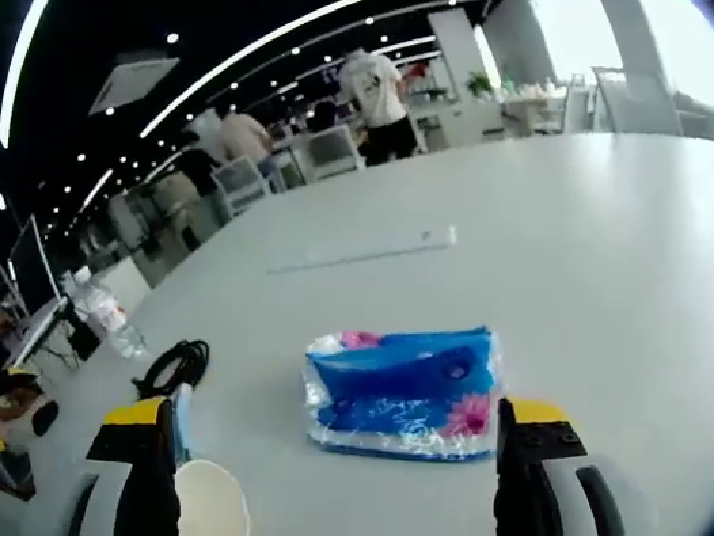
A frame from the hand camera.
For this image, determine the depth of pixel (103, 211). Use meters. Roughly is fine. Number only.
3.59
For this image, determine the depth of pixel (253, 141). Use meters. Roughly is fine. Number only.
2.72
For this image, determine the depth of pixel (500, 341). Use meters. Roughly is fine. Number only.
0.20
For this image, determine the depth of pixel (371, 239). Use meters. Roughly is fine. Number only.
0.44
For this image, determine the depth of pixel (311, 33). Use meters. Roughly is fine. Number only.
3.70
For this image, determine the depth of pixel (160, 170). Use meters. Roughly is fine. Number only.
4.41
